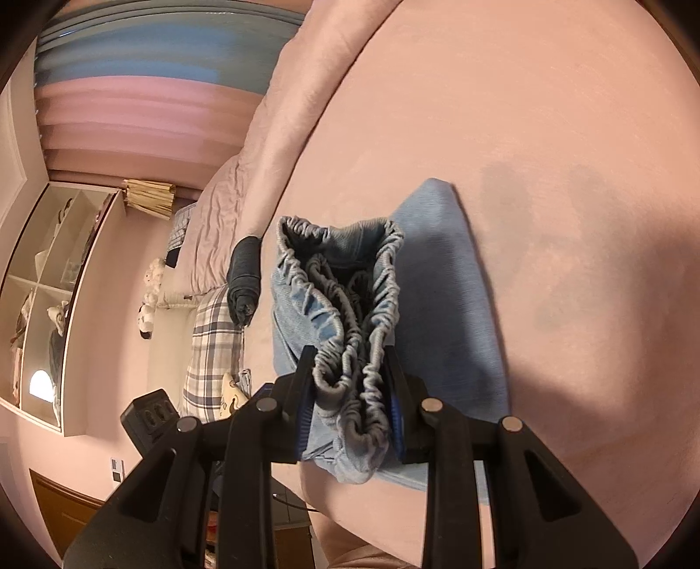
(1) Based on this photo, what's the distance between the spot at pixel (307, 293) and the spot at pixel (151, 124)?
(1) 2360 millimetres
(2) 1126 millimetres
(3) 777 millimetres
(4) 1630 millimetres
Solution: (4) 1630 millimetres
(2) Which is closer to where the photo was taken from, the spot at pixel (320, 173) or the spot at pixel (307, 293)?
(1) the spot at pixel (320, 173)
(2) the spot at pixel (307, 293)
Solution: (2) the spot at pixel (307, 293)
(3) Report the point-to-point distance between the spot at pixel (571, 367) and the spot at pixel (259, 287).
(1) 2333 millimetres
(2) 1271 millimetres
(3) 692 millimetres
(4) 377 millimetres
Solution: (3) 692 millimetres
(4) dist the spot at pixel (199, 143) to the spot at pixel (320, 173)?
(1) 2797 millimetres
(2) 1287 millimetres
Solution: (2) 1287 millimetres
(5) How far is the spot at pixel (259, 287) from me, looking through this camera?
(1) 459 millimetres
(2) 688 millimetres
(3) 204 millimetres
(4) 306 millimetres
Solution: (2) 688 millimetres
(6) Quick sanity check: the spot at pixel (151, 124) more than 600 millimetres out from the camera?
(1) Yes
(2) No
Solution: (1) Yes
